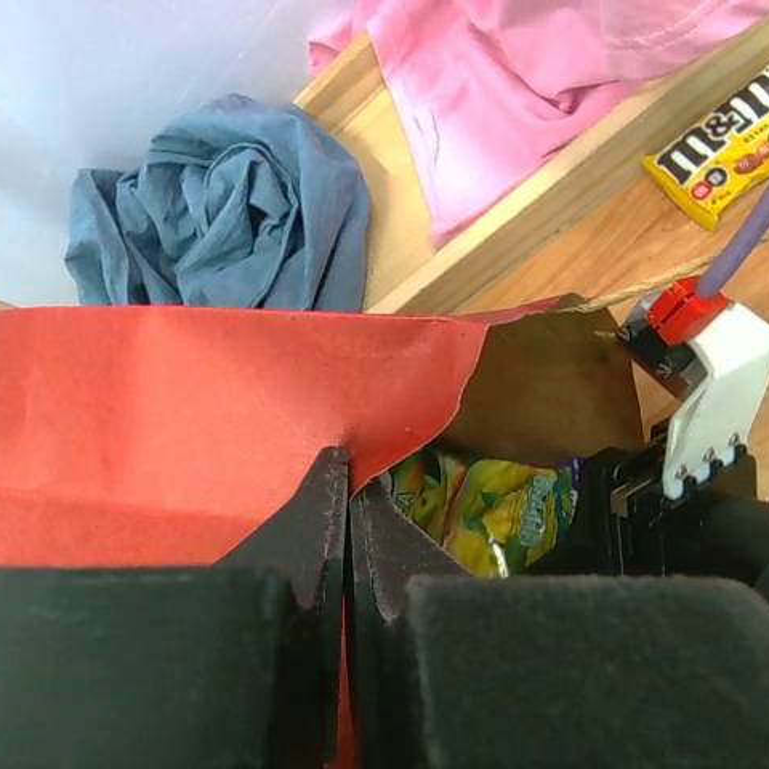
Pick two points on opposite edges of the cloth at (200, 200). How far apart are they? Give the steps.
Real span ≈ 23.7 cm
Opposite edges: (72, 197), (367, 204)
Span in pixels = sqrt((367 - 72)^2 + (204 - 197)^2) = 295 px
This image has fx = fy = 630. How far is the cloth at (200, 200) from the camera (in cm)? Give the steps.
Distance from the camera = focal length * real span / span in pixels = 630 * 23.7 / 295 = 50.6 cm
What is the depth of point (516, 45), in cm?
40.3
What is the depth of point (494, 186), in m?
0.444
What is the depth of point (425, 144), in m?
0.501
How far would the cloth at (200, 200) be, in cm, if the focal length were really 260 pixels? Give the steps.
Distance from the camera = focal length * real span / span in pixels = 260 * 23.7 / 295 = 20.9 cm
